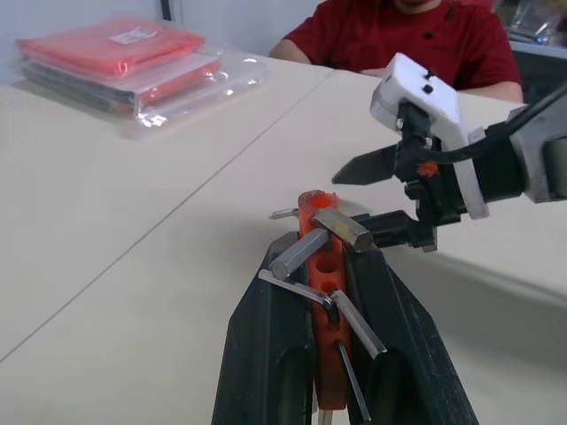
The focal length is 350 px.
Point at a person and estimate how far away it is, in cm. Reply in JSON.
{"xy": [399, 40], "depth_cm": 85.8}
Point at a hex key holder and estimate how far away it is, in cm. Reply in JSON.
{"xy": [322, 266], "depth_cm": 8.0}
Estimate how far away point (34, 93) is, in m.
0.454
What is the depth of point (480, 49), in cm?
80.2
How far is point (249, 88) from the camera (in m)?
0.521
